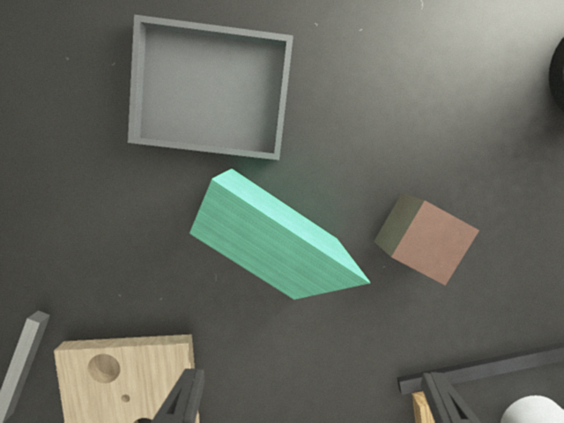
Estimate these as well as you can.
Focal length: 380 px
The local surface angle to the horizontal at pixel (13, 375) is 1°.
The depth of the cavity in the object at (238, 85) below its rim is 1.5 centimetres.
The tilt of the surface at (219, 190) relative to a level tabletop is 58°.
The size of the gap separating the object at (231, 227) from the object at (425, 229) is 3.4 centimetres.
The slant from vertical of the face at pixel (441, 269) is 90°.
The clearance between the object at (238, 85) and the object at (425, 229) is 11.3 centimetres.
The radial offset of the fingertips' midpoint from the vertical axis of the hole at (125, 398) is 21.4 centimetres.
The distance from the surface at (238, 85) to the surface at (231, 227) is 12.6 centimetres.
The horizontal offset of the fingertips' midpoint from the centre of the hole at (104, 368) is 20.6 centimetres.
